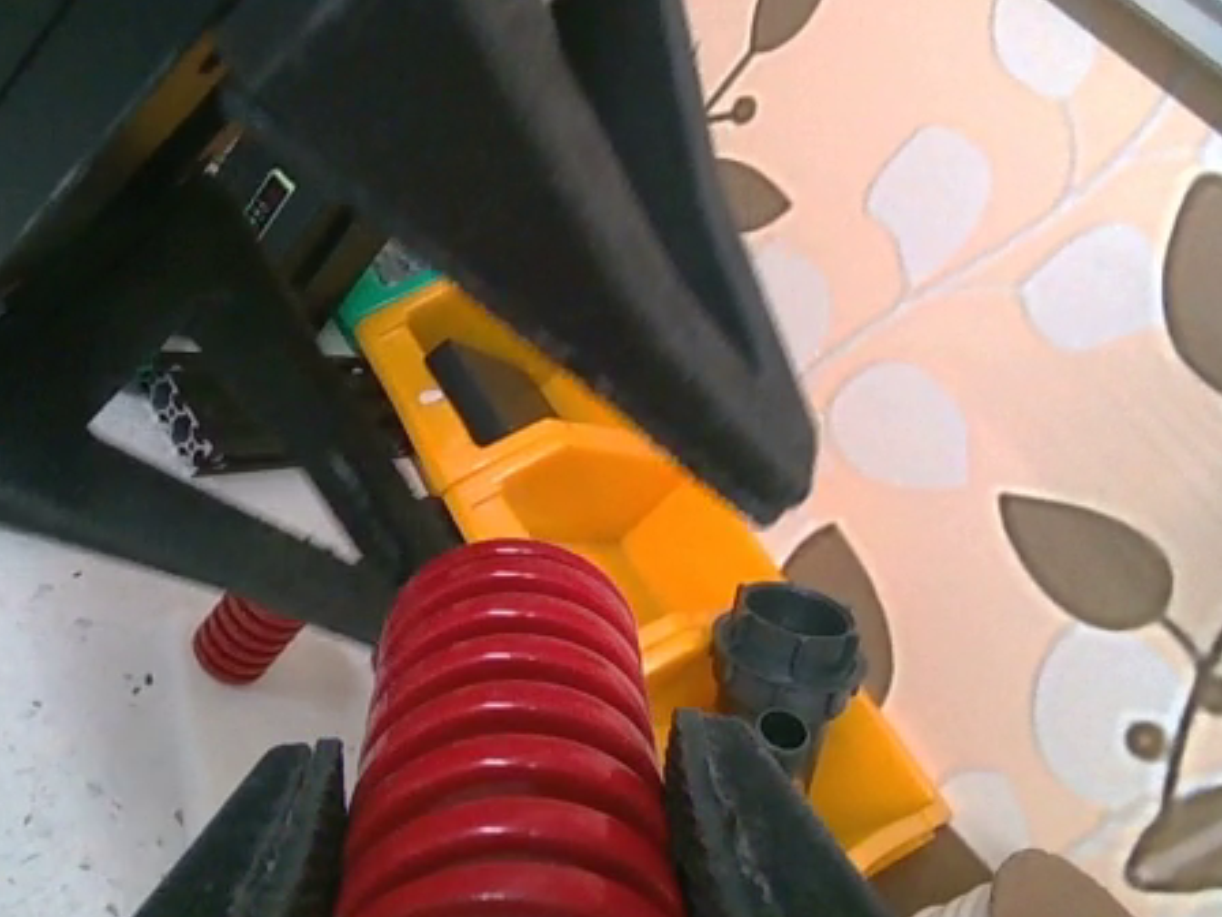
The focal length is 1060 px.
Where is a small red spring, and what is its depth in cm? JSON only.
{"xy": [246, 637], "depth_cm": 37.6}
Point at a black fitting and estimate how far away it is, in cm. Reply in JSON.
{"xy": [786, 653], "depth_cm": 43.9}
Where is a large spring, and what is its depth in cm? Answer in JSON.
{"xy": [500, 817], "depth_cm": 8.1}
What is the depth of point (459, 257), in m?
0.08
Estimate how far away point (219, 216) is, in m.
0.14
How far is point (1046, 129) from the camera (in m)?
0.52
